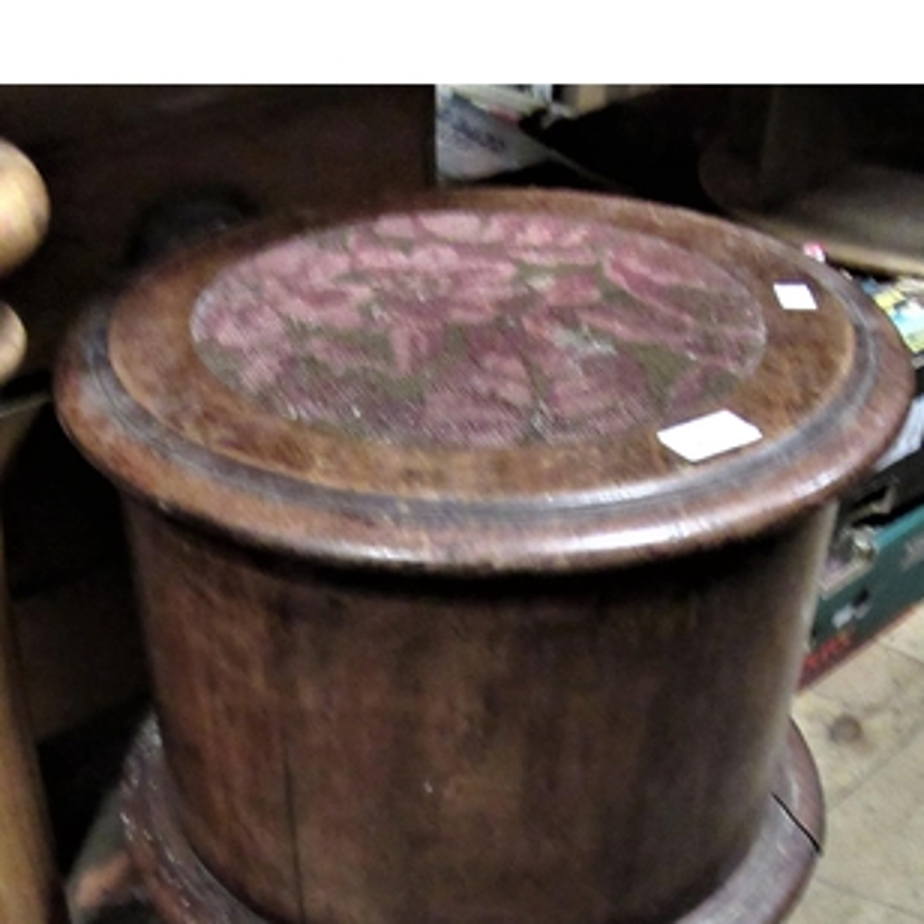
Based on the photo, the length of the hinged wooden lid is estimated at 415 millimetres.
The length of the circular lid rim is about 362 millimetres.
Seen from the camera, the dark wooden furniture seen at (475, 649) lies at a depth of 963 millimetres.
